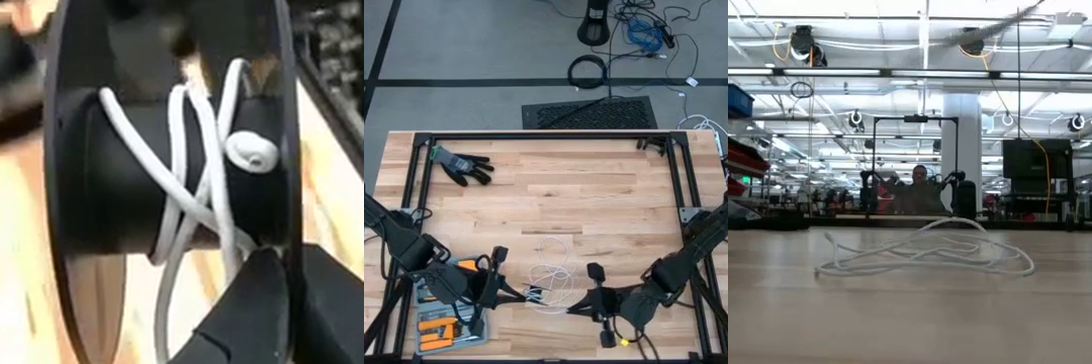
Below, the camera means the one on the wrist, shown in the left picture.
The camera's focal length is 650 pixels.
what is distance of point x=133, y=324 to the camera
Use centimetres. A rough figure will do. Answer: about 43 centimetres
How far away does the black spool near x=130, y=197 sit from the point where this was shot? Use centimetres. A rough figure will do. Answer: about 12 centimetres
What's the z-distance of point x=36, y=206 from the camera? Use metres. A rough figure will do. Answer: about 0.53 metres
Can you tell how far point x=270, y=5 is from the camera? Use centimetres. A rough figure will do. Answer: about 12 centimetres
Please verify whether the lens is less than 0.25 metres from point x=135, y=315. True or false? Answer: false
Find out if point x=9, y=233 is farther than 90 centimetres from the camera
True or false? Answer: false
